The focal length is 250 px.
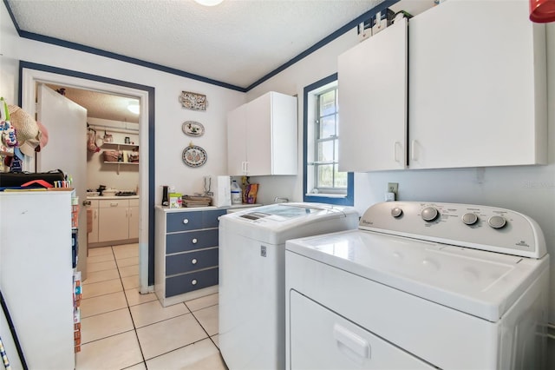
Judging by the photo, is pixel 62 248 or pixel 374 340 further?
pixel 62 248

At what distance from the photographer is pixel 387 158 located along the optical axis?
1.40m

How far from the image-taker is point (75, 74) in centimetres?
242

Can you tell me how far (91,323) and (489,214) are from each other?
296cm

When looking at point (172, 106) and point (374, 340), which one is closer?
point (374, 340)

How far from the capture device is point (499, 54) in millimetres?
1009

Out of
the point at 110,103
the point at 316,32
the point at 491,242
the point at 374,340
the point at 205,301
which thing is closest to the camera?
the point at 374,340

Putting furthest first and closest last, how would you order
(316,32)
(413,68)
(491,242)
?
(316,32) > (413,68) > (491,242)

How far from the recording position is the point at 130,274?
332 cm

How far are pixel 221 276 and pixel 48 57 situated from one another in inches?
101

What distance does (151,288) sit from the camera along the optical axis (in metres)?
2.81

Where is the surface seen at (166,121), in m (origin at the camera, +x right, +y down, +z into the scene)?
(-1.29, -0.74, 2.92)

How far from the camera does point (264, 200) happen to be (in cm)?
312

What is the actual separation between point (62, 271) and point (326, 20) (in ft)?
8.44

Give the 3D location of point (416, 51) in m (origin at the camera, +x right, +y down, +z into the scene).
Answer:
(0.71, -0.68, 1.28)

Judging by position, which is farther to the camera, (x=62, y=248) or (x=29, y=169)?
(x=29, y=169)

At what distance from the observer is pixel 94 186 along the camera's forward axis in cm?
503

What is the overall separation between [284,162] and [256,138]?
0.43 metres

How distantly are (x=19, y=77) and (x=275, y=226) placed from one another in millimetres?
2678

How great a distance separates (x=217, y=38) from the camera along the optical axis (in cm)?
230

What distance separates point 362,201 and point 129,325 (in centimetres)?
223

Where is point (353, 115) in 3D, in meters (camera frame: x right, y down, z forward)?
(0.48, -0.44, 1.57)

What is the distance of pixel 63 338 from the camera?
152cm
